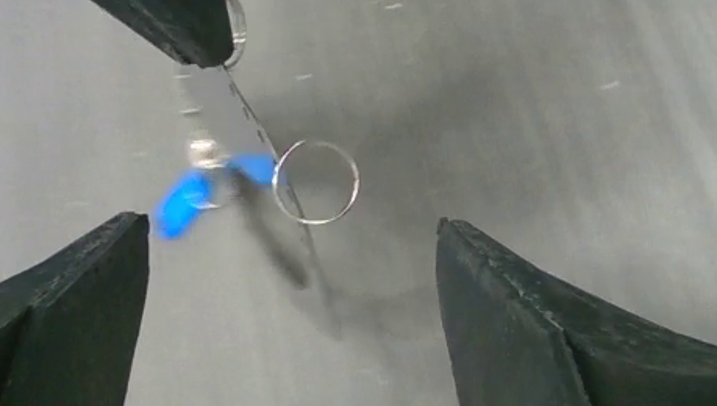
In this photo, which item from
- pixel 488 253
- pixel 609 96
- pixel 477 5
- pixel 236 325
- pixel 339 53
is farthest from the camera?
pixel 236 325

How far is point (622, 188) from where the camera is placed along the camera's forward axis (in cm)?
23.2

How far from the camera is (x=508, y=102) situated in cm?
25.7

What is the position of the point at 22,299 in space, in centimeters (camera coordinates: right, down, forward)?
(-4.7, 1.4, 9.2)

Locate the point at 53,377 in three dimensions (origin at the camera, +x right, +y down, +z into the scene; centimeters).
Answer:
(-4.2, 2.4, 9.2)

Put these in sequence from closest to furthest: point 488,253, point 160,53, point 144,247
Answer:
point 488,253, point 144,247, point 160,53

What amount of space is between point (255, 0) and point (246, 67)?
0.117 ft

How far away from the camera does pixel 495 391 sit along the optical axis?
0.11 m

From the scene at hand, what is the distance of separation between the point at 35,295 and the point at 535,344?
0.228 ft

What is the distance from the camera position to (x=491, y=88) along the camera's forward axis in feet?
0.86

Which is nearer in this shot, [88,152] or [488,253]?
[488,253]

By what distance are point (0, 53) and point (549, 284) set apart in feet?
1.79

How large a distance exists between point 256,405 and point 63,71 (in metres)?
0.28

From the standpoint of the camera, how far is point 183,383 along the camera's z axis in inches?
14.12

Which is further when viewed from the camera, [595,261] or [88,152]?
[88,152]

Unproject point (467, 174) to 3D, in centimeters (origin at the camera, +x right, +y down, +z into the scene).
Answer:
(4.2, -1.2, 26.6)

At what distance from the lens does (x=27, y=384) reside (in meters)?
0.08

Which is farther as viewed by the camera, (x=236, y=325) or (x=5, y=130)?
(x=5, y=130)

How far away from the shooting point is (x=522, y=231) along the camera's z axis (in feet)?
0.82

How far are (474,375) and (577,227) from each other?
130 millimetres

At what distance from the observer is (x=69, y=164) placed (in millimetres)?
446

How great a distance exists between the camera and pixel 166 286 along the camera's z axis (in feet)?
1.23
